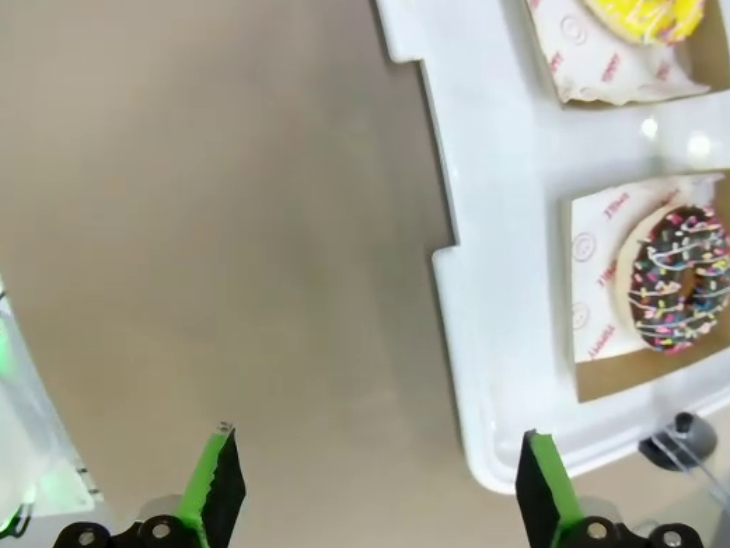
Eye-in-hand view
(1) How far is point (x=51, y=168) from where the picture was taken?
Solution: about 245 mm
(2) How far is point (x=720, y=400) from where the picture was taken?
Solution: about 320 mm
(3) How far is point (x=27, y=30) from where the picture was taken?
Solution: about 220 mm
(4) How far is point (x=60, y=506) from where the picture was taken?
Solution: about 450 mm
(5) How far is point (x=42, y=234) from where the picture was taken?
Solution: about 254 mm
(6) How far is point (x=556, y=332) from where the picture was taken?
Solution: about 302 mm
